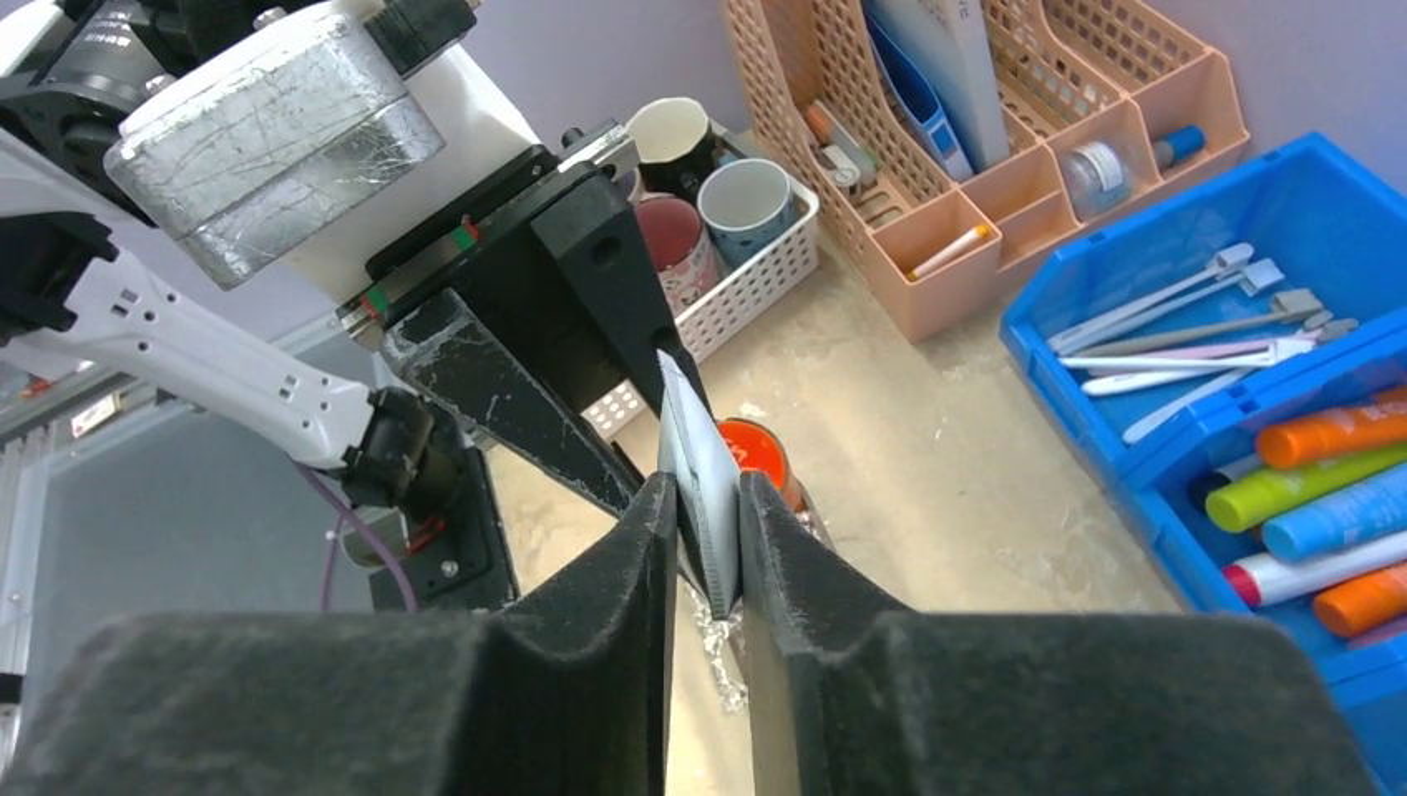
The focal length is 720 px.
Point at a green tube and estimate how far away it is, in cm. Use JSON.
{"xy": [1268, 493], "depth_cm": 45.5}
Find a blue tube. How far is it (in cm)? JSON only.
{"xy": [1356, 514], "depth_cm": 44.1}
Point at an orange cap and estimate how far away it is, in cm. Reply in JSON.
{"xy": [1364, 601], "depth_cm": 44.1}
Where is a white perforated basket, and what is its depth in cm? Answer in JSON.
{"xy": [754, 286], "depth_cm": 64.3}
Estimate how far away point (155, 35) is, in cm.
18.7
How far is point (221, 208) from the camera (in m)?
0.107
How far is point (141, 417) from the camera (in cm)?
83.7
